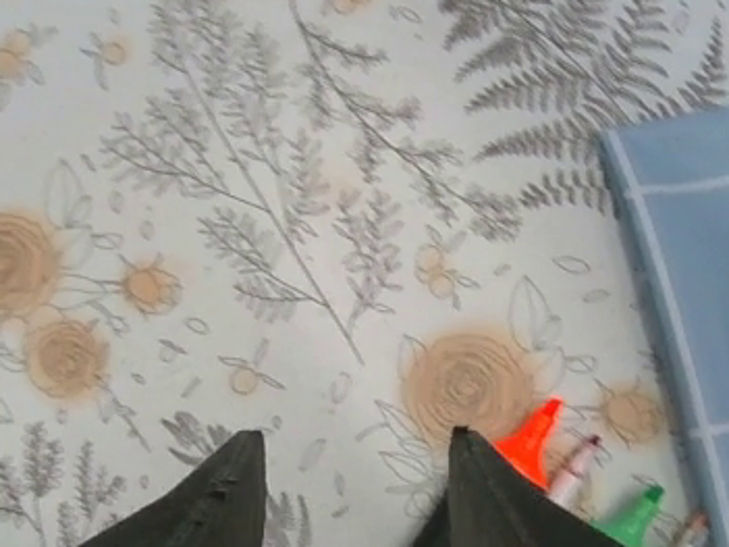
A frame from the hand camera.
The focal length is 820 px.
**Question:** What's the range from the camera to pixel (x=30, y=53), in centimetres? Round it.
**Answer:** 31 centimeters

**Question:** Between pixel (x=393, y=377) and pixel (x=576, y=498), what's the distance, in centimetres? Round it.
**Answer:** 7 centimeters

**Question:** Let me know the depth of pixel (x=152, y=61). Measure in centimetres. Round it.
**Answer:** 31 centimeters

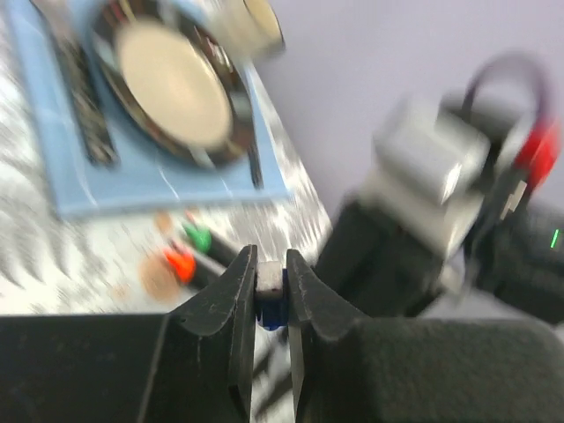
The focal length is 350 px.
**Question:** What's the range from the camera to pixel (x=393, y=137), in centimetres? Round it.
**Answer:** 14 centimeters

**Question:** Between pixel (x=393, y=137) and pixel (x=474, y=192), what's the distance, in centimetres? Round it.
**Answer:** 5 centimeters

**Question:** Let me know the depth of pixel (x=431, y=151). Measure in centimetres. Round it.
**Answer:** 14 centimeters

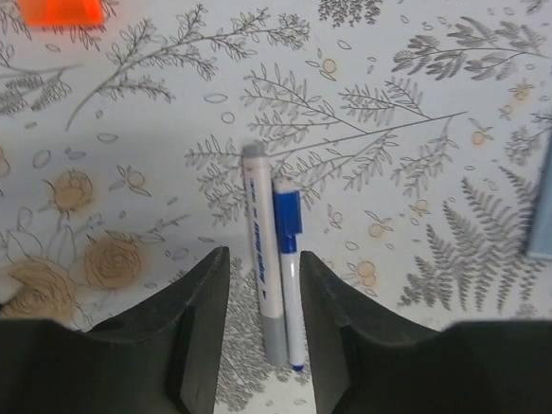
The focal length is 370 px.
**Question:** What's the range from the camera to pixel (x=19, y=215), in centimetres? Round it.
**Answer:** 17 centimeters

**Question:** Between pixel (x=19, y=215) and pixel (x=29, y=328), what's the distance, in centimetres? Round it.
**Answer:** 17 centimeters

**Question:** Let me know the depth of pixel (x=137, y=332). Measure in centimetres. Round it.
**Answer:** 7 centimeters

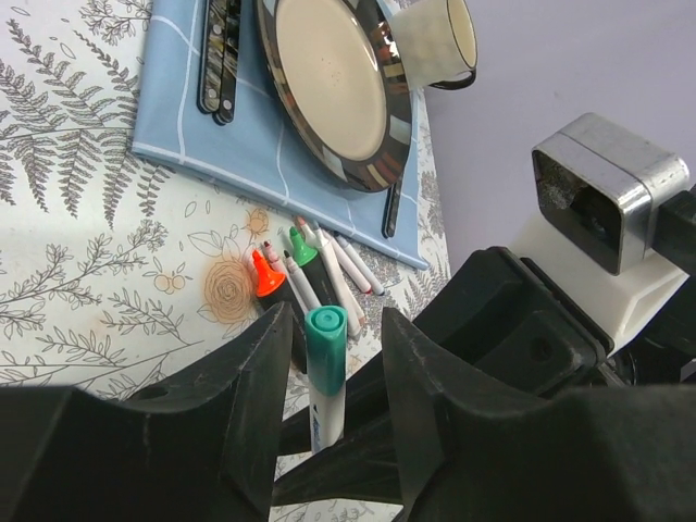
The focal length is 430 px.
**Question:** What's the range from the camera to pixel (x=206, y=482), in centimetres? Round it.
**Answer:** 6 centimeters

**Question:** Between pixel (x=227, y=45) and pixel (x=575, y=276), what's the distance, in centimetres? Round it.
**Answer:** 26 centimeters

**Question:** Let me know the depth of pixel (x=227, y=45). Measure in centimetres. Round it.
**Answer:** 28 centimeters

